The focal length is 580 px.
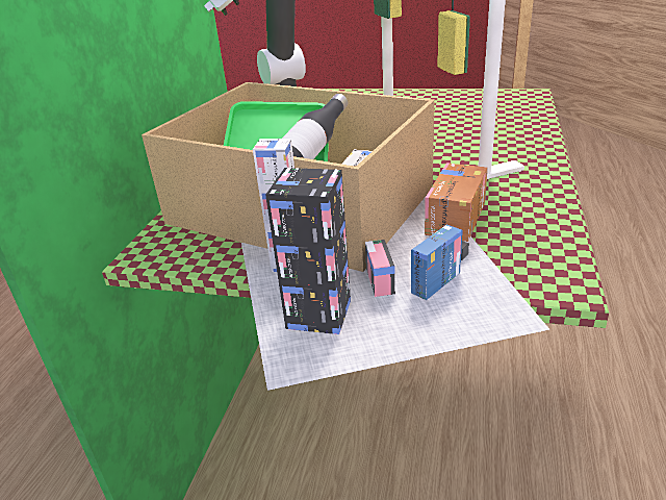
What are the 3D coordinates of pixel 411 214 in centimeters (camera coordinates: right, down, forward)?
(13.8, -6.3, 101.8)

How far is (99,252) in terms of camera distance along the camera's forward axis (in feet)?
3.919

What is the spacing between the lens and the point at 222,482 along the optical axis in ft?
5.491

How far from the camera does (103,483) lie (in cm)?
127.3

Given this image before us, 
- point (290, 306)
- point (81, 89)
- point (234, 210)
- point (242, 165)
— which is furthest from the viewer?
point (81, 89)

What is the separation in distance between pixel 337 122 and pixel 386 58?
1.189 feet

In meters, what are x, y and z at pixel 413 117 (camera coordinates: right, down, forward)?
(0.131, -0.215, 0.940)

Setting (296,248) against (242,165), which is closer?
(296,248)

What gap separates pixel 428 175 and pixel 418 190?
47mm

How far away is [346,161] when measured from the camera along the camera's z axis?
0.995m

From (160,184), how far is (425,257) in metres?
0.494

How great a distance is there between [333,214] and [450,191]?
0.312m

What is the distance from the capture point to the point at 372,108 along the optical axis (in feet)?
3.490

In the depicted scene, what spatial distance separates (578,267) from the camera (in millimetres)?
850

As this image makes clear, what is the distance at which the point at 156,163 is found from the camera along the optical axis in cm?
97.8

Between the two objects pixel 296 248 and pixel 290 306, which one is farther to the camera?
pixel 290 306

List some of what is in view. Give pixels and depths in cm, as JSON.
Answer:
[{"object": "box", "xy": [380, 268], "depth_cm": 79.8}, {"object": "sponge", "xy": [453, 42], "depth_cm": 105.4}]

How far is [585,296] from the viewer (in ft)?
2.600
